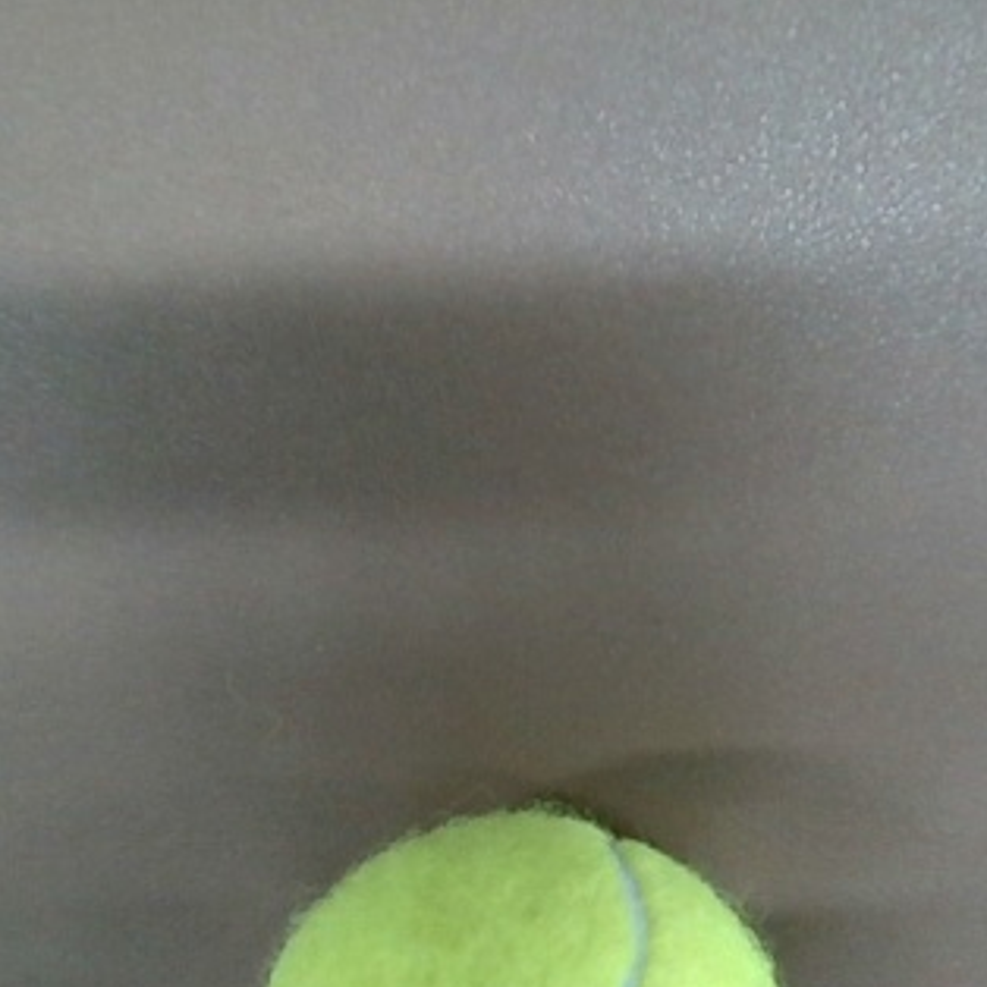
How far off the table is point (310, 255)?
It's 0mm up.
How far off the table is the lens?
The camera is at 154mm.
